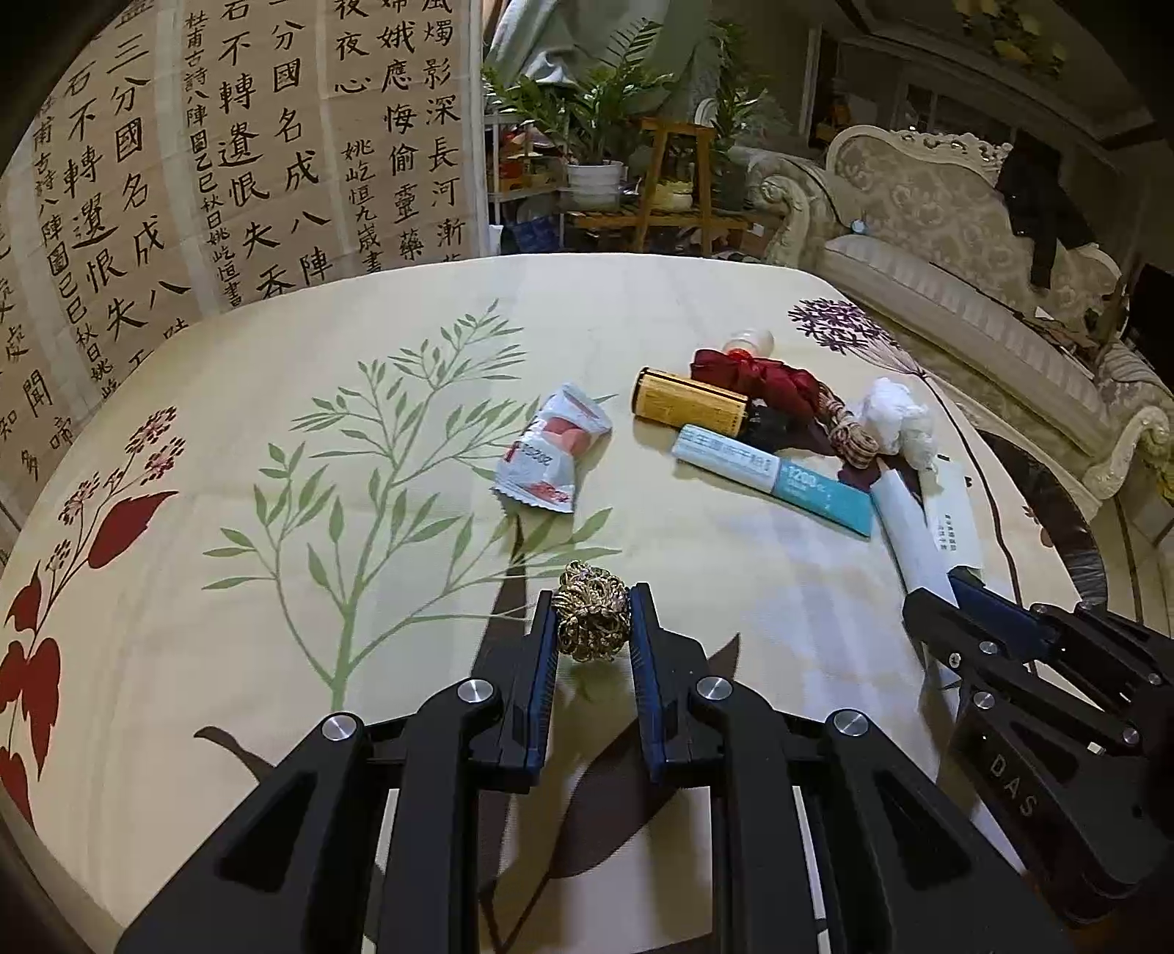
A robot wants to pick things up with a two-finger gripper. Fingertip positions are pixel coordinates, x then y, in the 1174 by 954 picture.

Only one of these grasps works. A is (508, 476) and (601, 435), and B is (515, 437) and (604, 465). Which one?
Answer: B

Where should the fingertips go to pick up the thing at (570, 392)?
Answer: [[508, 443], [609, 467]]

